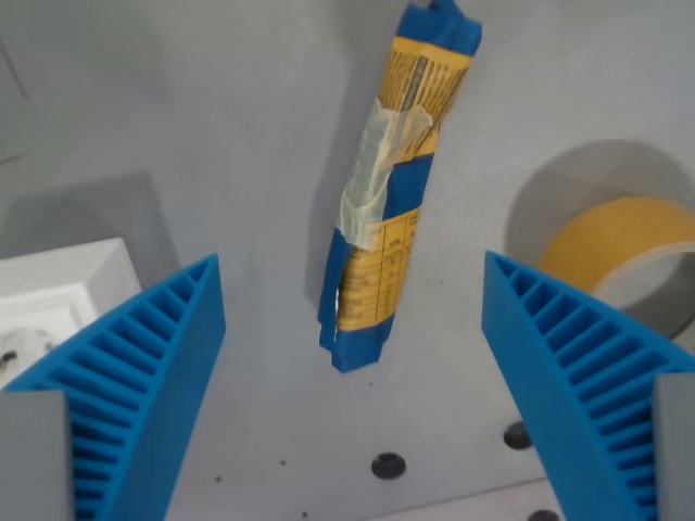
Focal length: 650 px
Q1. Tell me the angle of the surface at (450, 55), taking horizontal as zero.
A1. 3 degrees

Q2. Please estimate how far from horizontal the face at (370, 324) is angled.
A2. 35 degrees

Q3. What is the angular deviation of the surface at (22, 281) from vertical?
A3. 3 degrees

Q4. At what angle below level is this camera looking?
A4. 67 degrees

